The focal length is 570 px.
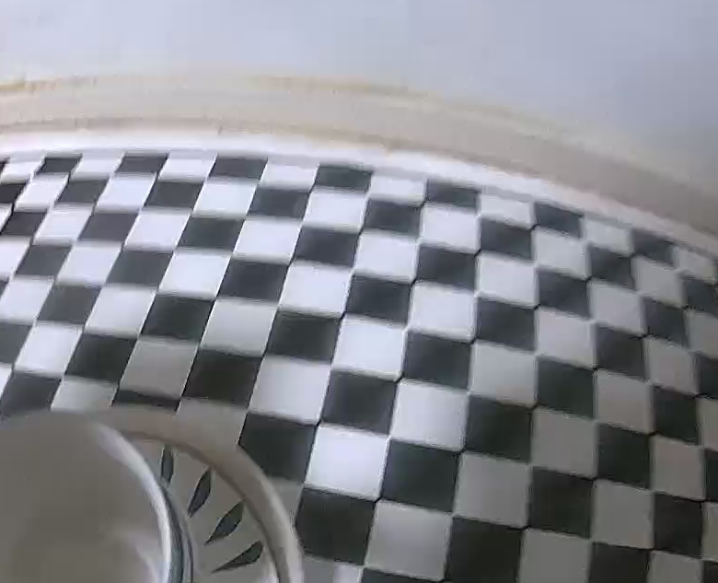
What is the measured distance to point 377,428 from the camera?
0.32 meters

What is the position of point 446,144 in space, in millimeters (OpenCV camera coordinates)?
(76, -127, 468)

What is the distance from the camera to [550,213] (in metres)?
0.44

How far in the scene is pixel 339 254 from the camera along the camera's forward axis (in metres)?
0.40

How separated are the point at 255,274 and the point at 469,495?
0.664 ft

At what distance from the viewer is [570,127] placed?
0.44 meters

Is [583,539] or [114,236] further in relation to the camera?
[114,236]

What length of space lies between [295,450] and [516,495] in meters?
0.13

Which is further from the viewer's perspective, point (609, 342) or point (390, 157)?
point (390, 157)

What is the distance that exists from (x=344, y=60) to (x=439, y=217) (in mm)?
150

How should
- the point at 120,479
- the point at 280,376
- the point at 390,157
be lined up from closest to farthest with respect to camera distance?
the point at 120,479 < the point at 280,376 < the point at 390,157

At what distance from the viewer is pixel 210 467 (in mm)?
260

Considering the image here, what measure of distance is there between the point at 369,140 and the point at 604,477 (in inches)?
12.62

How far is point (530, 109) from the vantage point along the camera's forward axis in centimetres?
44.0

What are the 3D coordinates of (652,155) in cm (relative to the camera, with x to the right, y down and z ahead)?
(25.3, -13.1, 43.7)

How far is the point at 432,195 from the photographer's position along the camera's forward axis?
1.448 feet

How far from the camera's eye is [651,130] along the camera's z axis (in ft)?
1.37

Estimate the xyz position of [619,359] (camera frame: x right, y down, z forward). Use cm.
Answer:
(18.2, 3.7, 36.4)

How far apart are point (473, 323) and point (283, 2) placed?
0.28 metres

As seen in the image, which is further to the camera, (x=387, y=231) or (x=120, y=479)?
(x=387, y=231)

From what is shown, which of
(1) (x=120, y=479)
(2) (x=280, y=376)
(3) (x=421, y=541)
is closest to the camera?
(1) (x=120, y=479)

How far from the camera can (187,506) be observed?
26.2 centimetres
